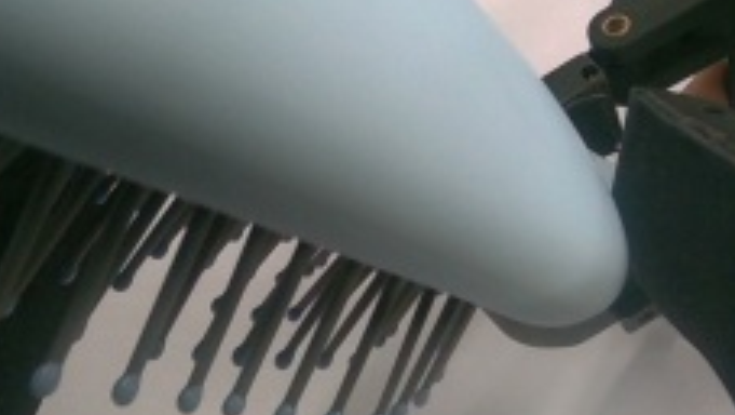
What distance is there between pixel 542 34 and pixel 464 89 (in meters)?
0.253

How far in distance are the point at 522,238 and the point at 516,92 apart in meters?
0.016

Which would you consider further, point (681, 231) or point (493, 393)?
point (493, 393)

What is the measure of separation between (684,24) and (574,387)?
10.6 cm

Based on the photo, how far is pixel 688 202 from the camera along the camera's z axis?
91 mm

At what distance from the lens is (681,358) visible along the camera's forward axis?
8.23 inches

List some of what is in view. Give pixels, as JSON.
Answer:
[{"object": "grey ball-tipped bristles", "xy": [157, 319]}]

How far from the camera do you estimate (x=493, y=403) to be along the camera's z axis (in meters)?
0.182

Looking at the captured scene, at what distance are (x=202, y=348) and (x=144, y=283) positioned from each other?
0.099 meters

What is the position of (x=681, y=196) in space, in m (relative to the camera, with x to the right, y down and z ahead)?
(0.039, -0.002, 0.090)

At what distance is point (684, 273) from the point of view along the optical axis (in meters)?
0.101

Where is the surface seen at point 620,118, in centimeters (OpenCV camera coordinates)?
(4.5, -1.6, 12.8)

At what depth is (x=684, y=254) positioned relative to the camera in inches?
3.92

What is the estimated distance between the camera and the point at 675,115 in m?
0.090

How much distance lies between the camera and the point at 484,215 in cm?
7.3

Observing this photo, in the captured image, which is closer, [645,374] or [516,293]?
[516,293]

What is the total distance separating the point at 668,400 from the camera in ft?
0.650

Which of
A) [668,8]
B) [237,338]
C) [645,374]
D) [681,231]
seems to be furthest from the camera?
[645,374]
